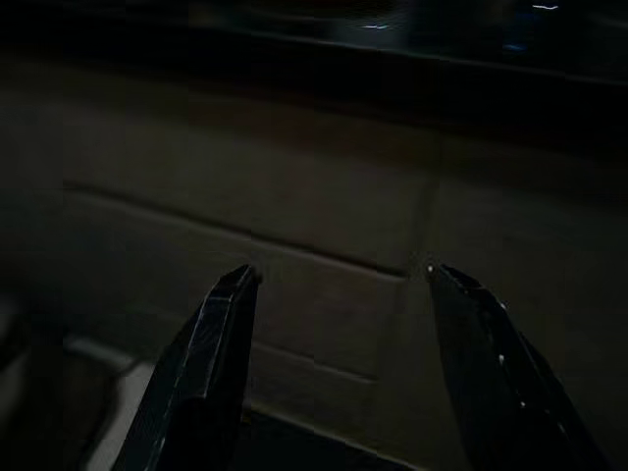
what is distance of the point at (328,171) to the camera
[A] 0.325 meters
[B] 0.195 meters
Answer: A
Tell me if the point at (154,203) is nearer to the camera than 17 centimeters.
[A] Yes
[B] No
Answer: B
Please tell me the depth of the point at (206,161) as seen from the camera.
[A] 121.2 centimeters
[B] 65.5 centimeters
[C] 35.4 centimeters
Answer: C
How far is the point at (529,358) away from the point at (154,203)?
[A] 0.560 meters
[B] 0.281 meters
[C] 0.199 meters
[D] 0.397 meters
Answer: D
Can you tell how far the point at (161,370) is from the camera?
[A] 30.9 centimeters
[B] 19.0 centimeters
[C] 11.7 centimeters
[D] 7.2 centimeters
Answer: D
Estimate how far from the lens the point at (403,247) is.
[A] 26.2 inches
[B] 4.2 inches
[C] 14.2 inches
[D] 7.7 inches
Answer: C
